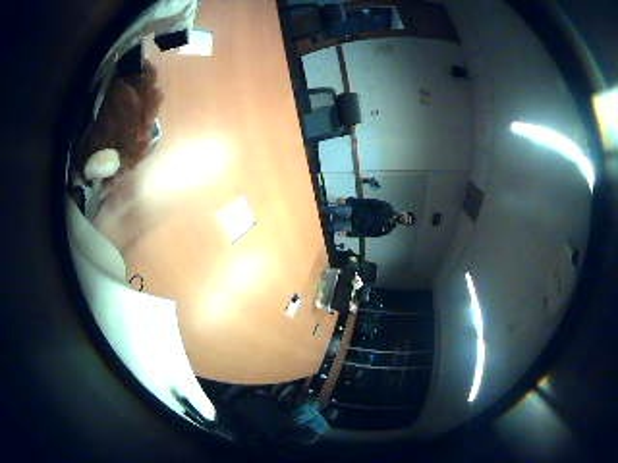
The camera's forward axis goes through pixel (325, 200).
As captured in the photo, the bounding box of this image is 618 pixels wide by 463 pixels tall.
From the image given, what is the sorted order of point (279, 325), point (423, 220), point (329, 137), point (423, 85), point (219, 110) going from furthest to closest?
point (423, 220) → point (423, 85) → point (329, 137) → point (279, 325) → point (219, 110)

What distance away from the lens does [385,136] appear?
2.296 meters

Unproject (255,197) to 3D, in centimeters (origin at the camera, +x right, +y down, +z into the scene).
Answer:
(-32.9, 0.6, 65.6)

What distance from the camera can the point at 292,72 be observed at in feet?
6.679

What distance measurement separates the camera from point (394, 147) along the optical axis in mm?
2321

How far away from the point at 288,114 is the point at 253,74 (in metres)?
0.355

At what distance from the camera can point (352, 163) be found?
2731 mm

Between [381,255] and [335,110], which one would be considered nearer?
[335,110]

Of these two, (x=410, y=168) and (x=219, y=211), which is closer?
(x=219, y=211)

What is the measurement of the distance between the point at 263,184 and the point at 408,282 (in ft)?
16.033

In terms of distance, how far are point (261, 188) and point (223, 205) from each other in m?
0.227

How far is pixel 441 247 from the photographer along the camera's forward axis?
274.9 centimetres

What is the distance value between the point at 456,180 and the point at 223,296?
3.367 metres

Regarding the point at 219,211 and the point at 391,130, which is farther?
the point at 391,130

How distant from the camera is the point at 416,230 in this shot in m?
2.838

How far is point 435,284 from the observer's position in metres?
3.099

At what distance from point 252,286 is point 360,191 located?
2.642 metres

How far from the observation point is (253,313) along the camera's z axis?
56.6 cm

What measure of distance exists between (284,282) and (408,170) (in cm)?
258.3

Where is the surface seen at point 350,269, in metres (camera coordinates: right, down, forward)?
(0.251, 0.710, 1.318)

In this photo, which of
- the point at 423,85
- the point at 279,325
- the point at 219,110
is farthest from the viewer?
the point at 423,85

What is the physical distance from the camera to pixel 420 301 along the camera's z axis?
319.1 centimetres

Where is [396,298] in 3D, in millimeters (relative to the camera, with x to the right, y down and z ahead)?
(2255, 3182, 3649)
